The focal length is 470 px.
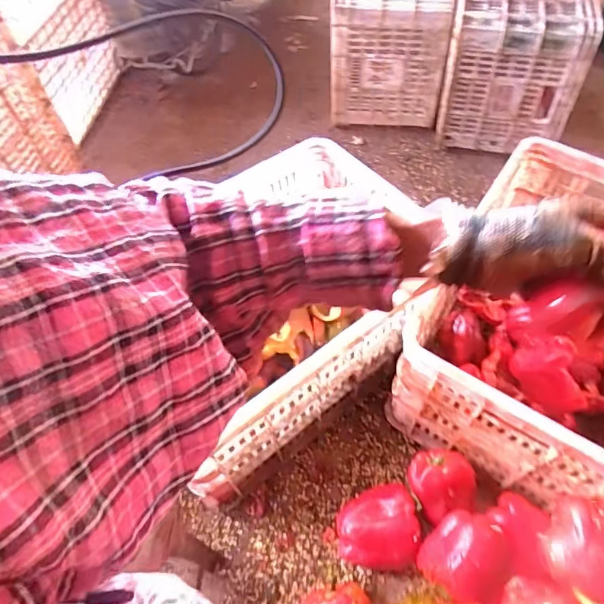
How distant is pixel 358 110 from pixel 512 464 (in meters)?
1.030

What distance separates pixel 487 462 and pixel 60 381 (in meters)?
0.686

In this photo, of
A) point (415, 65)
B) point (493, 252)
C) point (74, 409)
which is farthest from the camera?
point (415, 65)

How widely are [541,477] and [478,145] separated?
0.863m

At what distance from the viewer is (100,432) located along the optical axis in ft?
0.725

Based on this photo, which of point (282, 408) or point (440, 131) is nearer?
point (282, 408)

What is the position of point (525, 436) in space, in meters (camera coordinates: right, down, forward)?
(0.286, 0.170, 0.590)

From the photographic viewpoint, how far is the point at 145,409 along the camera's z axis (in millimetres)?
240

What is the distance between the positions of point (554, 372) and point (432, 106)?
0.829m

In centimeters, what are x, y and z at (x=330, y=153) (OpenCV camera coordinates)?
(5.4, -27.6, 84.0)

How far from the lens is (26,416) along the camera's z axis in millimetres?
192

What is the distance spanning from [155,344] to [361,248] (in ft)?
0.474

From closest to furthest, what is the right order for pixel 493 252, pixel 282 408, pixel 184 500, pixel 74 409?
pixel 74 409 < pixel 493 252 < pixel 282 408 < pixel 184 500

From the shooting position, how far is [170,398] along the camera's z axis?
251 mm

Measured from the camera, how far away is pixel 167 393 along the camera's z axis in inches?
9.84

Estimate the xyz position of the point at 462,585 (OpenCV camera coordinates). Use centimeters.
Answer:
(21.3, 37.0, 62.8)

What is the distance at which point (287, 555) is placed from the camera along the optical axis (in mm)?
759

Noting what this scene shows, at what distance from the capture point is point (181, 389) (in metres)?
0.256

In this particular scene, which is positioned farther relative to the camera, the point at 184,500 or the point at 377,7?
the point at 377,7

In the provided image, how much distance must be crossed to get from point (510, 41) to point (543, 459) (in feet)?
2.787

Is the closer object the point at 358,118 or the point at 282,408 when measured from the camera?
the point at 282,408

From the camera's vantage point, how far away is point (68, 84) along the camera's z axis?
4.125 ft

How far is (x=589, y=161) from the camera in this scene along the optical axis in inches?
29.91
